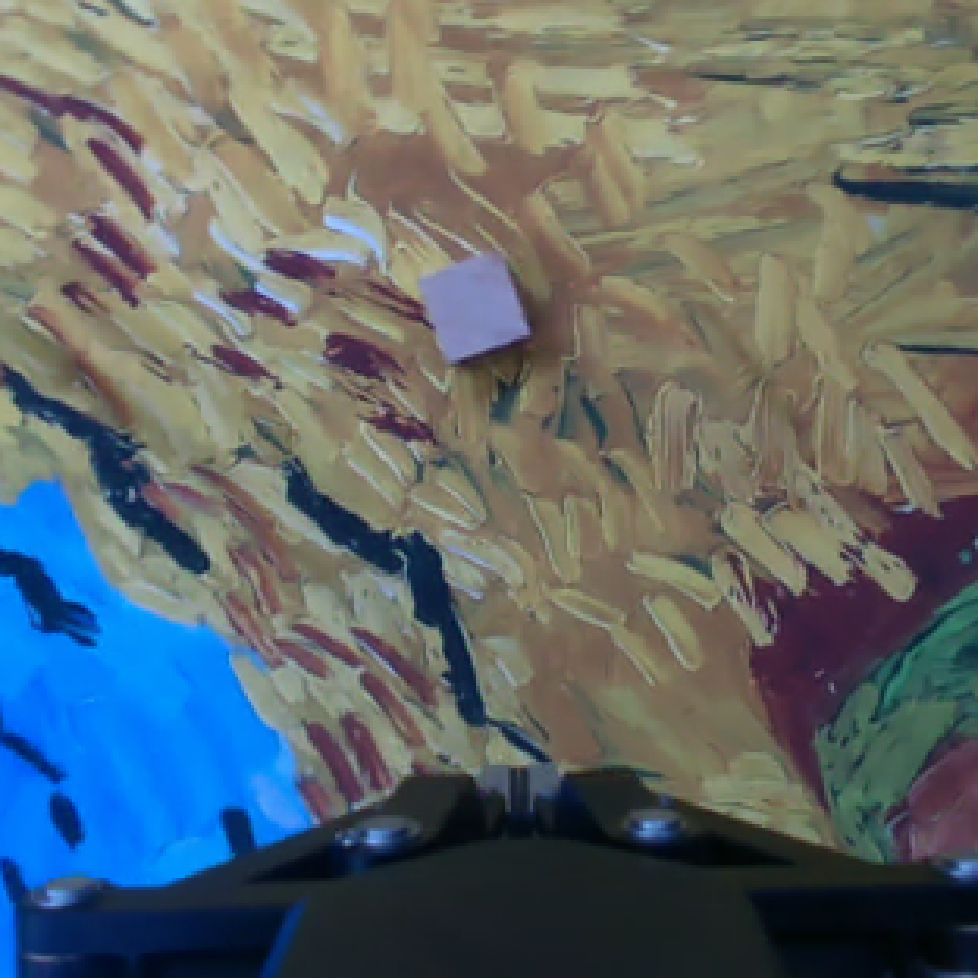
required jaw opening for the little cube located at (468,289)	1 in
the little cube located at (468,289) depth (from camera)	19 in
